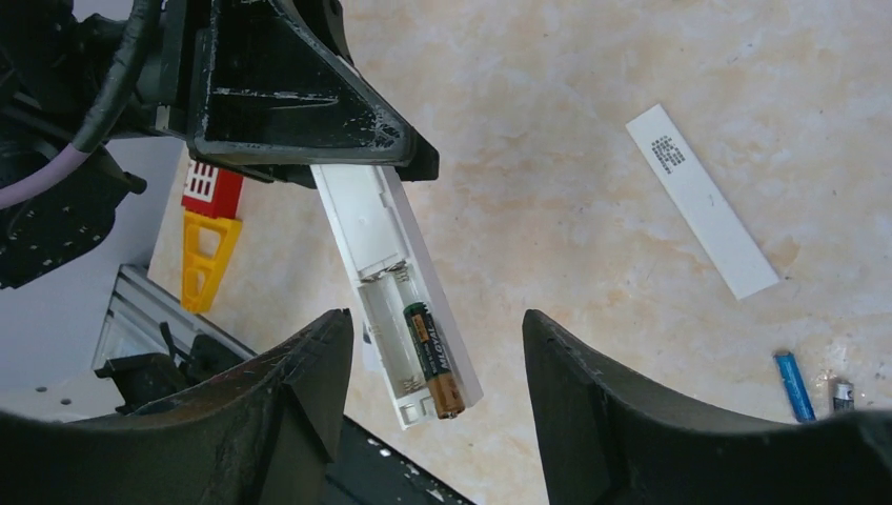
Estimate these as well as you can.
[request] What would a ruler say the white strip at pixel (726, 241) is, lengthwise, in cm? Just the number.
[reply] 15.0
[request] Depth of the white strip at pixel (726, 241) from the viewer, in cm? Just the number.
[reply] 31.4
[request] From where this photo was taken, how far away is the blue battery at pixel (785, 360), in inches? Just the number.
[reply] 11.4
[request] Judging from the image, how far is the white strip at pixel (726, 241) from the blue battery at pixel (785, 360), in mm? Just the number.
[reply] 85
